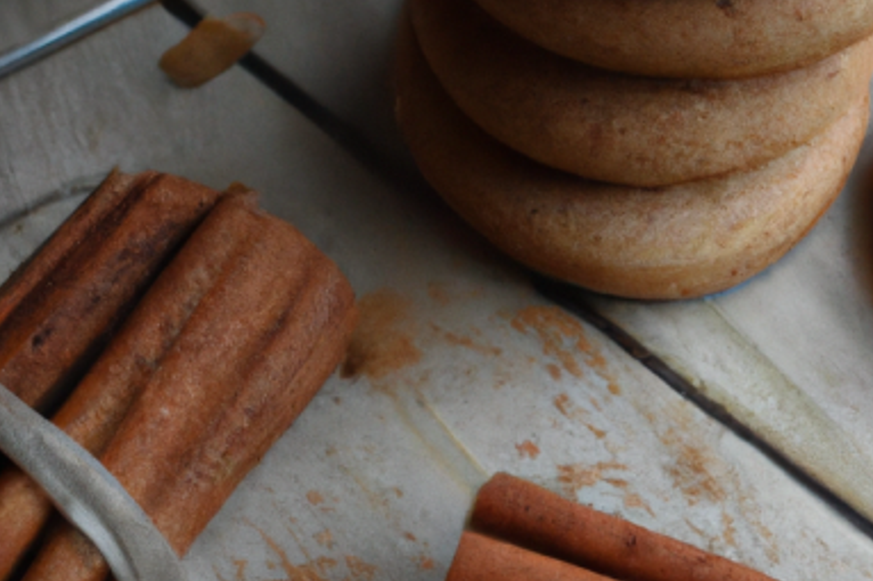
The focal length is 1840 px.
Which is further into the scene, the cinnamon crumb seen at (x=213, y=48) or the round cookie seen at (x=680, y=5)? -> The cinnamon crumb.
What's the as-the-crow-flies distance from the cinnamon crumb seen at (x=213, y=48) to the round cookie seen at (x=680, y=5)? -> About 7.5 centimeters.
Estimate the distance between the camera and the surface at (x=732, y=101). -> About 20.2 centimeters.
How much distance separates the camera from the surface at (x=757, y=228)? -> About 21.6 centimeters.
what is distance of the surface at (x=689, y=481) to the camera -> About 21.2 centimeters.
